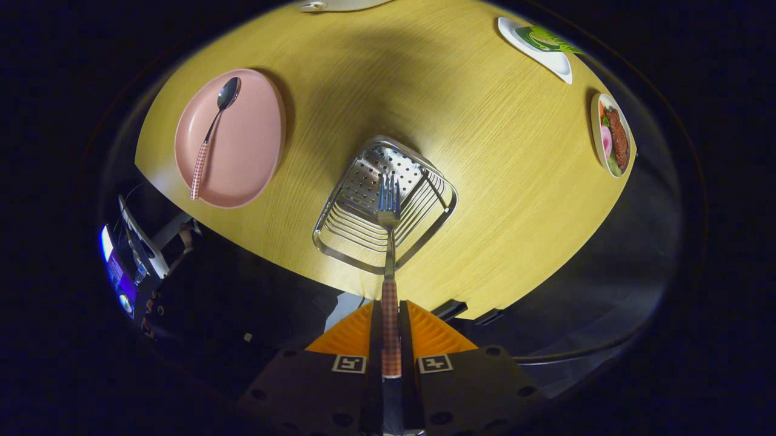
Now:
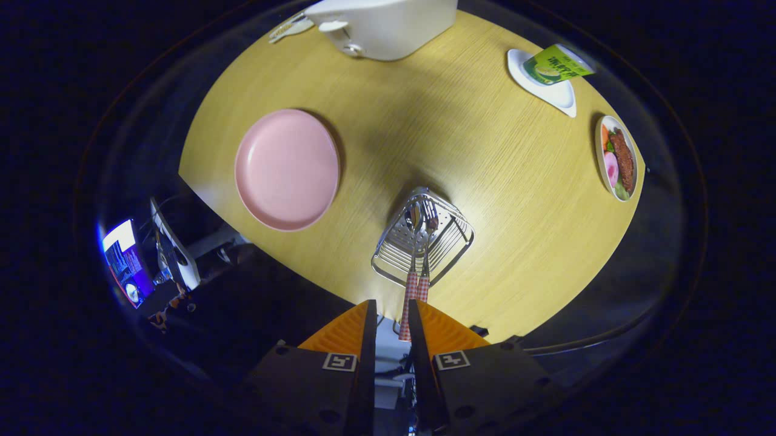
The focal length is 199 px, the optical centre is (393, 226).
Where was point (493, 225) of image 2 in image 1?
[474, 187]
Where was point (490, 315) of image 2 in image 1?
[468, 288]
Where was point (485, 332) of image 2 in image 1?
[463, 306]
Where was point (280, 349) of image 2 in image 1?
on the gripper
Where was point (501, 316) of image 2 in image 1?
[481, 289]
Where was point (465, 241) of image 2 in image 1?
[444, 207]
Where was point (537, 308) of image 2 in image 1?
[519, 280]
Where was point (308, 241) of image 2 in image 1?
[255, 216]
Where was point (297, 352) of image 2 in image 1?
on the gripper
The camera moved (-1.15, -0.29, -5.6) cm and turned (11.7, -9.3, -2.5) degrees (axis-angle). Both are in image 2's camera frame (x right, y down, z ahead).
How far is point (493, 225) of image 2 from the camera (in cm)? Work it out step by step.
Match in image 1: (474, 187)
Lens distortion: too large to triangulate
Depth by eye ~ 27.4 cm
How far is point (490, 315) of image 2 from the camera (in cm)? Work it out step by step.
Match in image 1: (468, 288)
Lens distortion: too large to triangulate
Depth by eye ~ 34.8 cm
